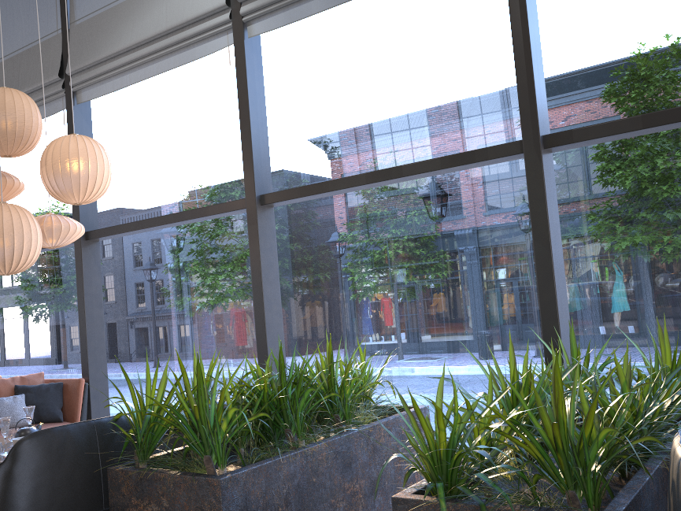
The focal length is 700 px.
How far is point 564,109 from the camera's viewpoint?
2082 cm

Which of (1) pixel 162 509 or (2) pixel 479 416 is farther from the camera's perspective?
(1) pixel 162 509

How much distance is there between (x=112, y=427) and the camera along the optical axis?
330 centimetres

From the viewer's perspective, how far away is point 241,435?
3210 millimetres

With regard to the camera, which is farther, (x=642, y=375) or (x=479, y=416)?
(x=642, y=375)

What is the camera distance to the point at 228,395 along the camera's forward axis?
3.17 metres

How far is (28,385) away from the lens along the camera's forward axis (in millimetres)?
6057

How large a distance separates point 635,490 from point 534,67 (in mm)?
2519

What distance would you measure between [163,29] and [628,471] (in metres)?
4.60

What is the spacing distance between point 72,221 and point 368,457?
279cm

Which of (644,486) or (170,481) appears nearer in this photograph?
(644,486)

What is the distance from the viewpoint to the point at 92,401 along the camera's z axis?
607cm

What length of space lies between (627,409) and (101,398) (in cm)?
487

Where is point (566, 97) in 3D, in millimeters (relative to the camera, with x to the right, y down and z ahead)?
(6598, -4624, 20707)

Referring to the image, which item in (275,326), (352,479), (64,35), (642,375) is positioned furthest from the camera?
(64,35)

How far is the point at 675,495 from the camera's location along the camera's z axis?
179 centimetres

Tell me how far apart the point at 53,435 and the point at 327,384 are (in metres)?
1.37

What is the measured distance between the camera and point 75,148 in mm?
4540

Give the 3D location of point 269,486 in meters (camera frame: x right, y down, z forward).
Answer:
(-0.30, 0.99, 2.96)

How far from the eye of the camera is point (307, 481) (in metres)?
3.18

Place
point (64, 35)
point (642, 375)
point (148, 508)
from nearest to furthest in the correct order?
point (642, 375)
point (148, 508)
point (64, 35)

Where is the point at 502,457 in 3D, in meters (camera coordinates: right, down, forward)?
(0.58, 0.73, 2.52)

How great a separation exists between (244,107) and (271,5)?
743mm
